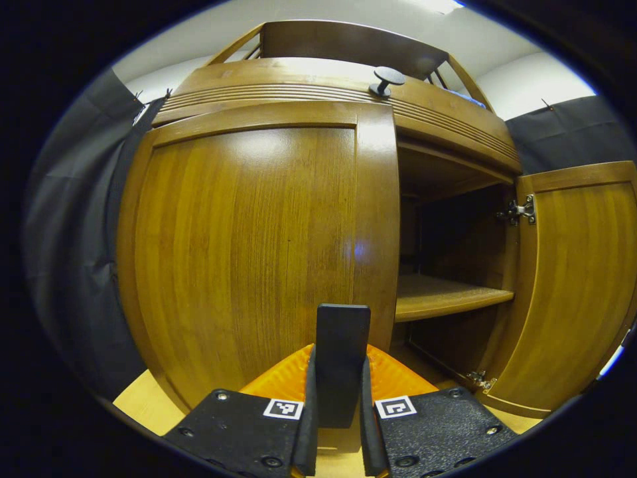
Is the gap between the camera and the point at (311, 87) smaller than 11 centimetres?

no

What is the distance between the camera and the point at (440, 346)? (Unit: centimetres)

about 37.9 centimetres

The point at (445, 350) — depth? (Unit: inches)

about 14.1 inches

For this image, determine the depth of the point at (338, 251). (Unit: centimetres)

about 14.2 centimetres

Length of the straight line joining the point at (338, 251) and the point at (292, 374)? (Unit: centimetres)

about 9.3 centimetres

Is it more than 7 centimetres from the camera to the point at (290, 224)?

yes

